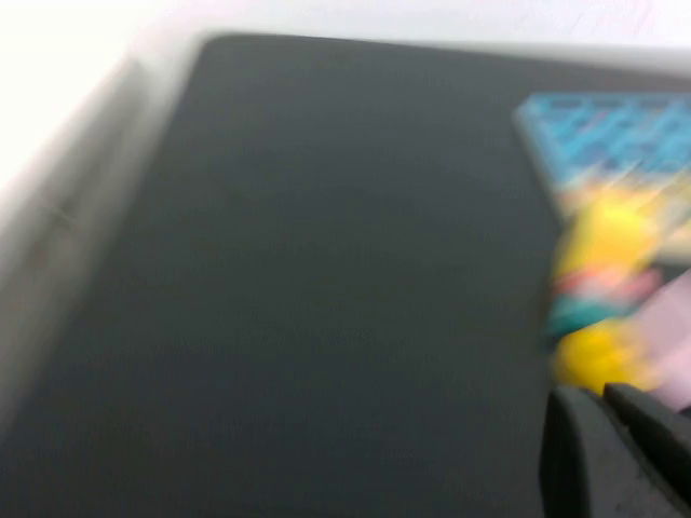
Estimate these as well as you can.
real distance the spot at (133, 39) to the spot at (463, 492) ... 22 inches
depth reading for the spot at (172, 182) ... 16 inches
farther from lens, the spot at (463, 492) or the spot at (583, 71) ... the spot at (583, 71)
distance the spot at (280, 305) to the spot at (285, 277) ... 1 inch
